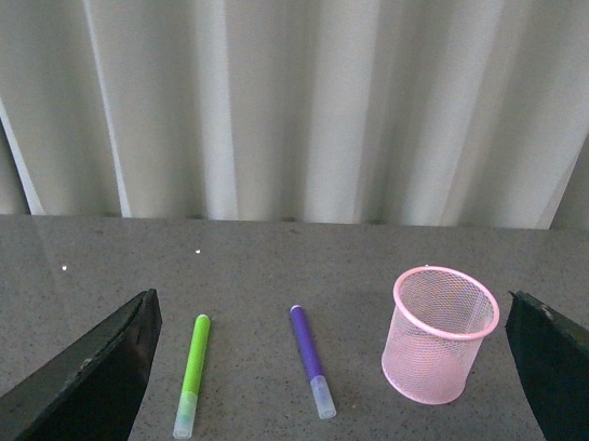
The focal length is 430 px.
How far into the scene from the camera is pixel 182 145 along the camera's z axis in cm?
62.0

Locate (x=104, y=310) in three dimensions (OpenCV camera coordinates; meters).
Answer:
(-0.213, 0.101, 0.480)

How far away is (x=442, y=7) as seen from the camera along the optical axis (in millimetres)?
514

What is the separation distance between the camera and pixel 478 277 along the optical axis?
568 millimetres

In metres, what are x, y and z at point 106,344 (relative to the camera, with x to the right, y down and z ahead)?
(-0.034, 0.022, 0.078)

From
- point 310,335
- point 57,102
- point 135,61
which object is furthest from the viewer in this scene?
point 57,102

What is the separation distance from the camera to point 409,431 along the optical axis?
1.222 ft

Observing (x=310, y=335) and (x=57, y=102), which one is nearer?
(x=310, y=335)

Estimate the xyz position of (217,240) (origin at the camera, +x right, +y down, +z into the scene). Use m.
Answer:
(-0.109, 0.028, 0.612)

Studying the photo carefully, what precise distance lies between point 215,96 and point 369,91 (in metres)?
0.196

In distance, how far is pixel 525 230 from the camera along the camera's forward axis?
674 millimetres

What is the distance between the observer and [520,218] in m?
0.680

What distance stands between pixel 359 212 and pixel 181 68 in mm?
328

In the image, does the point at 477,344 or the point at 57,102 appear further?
the point at 57,102

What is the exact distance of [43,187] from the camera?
24.17 inches

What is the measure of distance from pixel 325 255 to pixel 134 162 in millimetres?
295

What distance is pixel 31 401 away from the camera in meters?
0.064

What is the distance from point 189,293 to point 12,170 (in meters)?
0.344

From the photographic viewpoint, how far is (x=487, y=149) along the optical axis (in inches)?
25.17

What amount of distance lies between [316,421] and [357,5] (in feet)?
1.448

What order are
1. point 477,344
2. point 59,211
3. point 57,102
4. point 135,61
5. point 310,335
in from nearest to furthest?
point 477,344
point 310,335
point 135,61
point 57,102
point 59,211

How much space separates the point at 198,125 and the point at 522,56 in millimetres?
442
